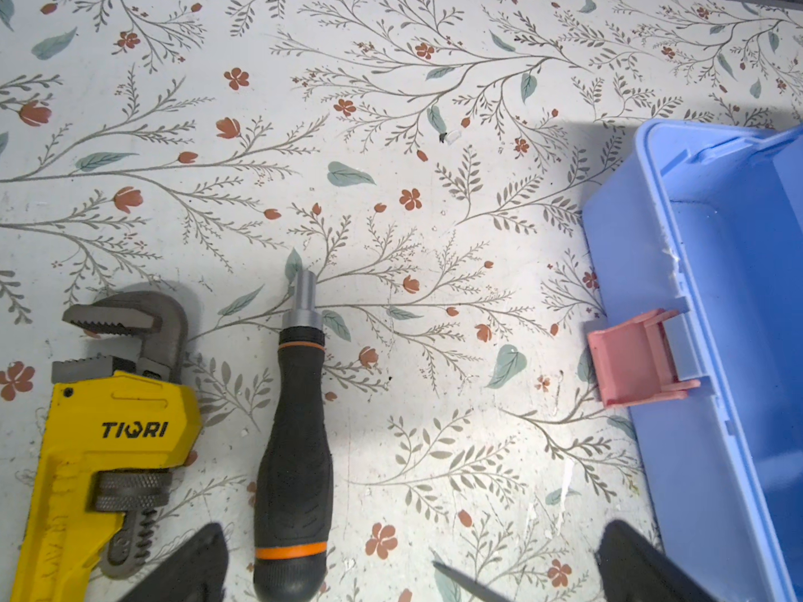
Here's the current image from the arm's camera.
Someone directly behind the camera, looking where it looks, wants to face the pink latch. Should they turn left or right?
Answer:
Right
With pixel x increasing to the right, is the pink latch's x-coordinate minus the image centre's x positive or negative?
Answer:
Positive
